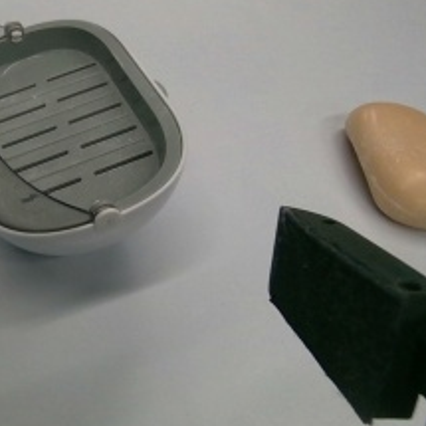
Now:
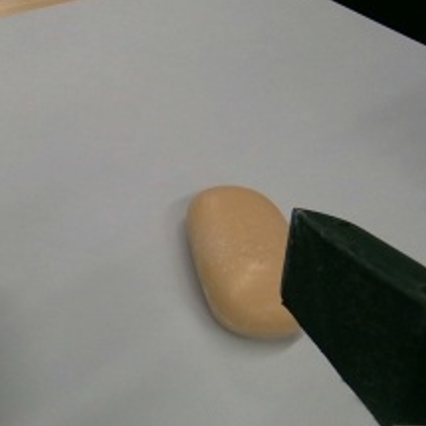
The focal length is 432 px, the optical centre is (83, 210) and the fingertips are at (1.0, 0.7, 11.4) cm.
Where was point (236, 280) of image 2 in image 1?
[405, 173]
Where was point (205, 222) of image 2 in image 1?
[366, 129]
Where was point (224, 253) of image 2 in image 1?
[390, 153]
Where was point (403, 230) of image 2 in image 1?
out of view
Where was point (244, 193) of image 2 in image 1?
[402, 108]
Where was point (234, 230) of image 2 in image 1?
[397, 136]
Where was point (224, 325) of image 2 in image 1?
[389, 215]
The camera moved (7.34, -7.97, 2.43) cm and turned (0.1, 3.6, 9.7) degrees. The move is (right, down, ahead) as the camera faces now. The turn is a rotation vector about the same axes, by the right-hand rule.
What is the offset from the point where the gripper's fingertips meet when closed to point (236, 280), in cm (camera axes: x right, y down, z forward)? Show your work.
Same point in image 1: (405, 173)
Lens distortion: small
With the camera's turn undone = (405, 173) rotated by (-0.1, -3.6, -9.7) degrees = (355, 126)
Parallax in y = 126 - 280 = -154 px
Pixels from centre = 126 - 210 = -84 px
Depth = (focal length × move down - pixels from centre × move ahead) / parallax = (432 × (-7.97) - (-84) × 2.43) / (-154) = (-3443.04 - (-204.12)) / (-154) = -3238.92 / (-154) = 21.0 cm
Right of the camera = (x - centre x) × depth / focal length = (236 - 83) × 21.0 / 432 = 7.4 cm
Down from the camera = (y - centre y) × depth / focal length = (280 - 210) × 21.0 / 432 = 3.4 cm
Offset = (right, down, depth) - fingertips = (7.4, 3.4, 21.0) - (1.0, 0.7, 11.4) = (6.4, 2.7, 9.6) cm
Would closing now pinch that exact spot? no
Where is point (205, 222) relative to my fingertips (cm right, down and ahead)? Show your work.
Same point in image 1: (366, 129)
Lens distortion: small
With the camera's turn undone = (366, 129) rotated by (-0.1, -3.6, -9.7) degrees = (312, 90)
Parallax in y = 90 - 222 = -132 px
Pixels from centre = 90 - 210 = -120 px
Depth = (focal length × move down - pixels from centre × move ahead) / parallax = (432 × (-7.97) - (-120) × 2.43) / (-132) = (-3443.04 - (-291.6)) / (-132) = -3151.44 / (-132) = 23.9 cm
Right of the camera = (x - centre x) × depth / focal length = (205 - 83) × 23.9 / 432 = 6.7 cm
Down from the camera = (y - centre y) × depth / focal length = (222 - 210) × 23.9 / 432 = 0.7 cm
Offset = (right, down, depth) - fingertips = (6.7, 0.7, 23.9) - (1.0, 0.7, 11.4) = (5.7, 0.0, 12.5) cm
Would closing now pinch that exact spot? no
